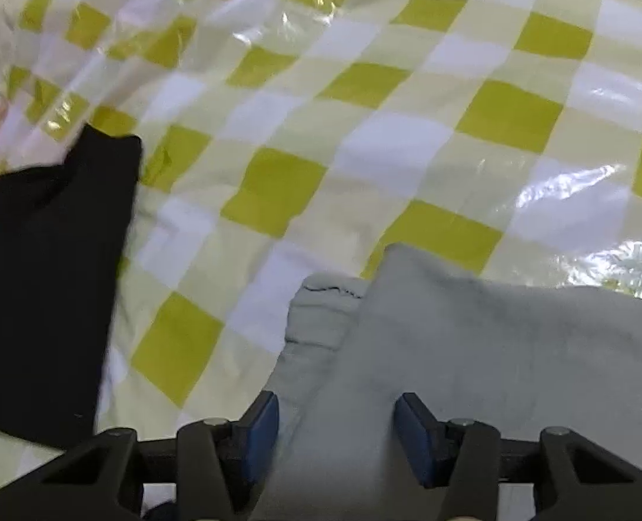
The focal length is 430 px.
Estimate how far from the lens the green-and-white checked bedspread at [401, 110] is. ~27.4 cm.
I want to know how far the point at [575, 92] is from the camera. ~23.9 cm.
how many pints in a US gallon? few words 8 US pints
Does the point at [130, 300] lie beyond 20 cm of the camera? Yes.
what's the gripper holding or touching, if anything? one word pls Fabric
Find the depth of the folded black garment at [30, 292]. ~27.8 cm.
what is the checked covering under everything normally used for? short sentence A covering like that is normally used to protect or decorate a surface such as a table or bed.
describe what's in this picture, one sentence Two black gripper jaws with blue-grey pads are over a grey folded cloth, with a black cloth to the left, on a shiny green-and-white checked covering.
